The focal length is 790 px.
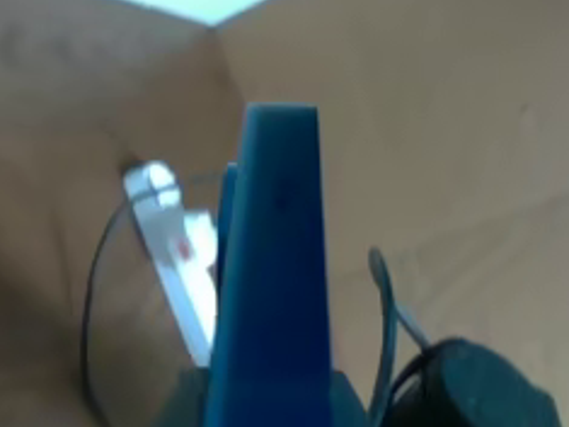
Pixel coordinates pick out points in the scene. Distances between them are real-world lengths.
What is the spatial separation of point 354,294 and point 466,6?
433 millimetres

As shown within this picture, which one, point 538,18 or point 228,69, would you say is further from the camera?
point 228,69

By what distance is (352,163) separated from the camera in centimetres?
112.6

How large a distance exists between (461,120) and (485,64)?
0.081m

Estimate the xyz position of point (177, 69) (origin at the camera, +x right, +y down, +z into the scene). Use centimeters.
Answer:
(-13.5, -18.3, 98.2)

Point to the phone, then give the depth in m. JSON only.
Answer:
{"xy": [180, 263], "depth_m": 0.722}

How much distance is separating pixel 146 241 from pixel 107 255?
6.7 cm

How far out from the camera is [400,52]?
107.8cm

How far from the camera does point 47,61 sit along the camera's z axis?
69.1 centimetres

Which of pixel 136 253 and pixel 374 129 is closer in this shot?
pixel 136 253

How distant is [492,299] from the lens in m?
1.091

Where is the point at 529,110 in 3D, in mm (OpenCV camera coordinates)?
(323, -137, 1036)

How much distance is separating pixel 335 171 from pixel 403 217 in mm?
116

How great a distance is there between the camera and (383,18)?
107.8 cm

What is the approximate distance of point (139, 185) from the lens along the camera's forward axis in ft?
2.431

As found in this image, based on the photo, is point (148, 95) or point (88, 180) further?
point (148, 95)

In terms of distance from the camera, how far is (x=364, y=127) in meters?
1.112

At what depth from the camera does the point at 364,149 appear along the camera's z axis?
1117 mm
